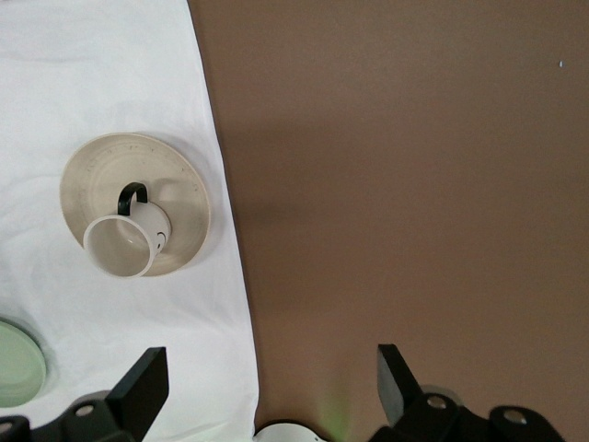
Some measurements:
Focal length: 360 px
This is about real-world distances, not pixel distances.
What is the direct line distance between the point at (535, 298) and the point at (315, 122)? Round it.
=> about 47 cm
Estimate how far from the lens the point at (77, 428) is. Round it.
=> about 10 cm
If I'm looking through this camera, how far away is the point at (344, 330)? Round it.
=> about 62 cm
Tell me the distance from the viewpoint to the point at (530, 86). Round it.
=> about 48 cm
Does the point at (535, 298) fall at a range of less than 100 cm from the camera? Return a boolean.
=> true
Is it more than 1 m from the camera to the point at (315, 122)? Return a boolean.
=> false
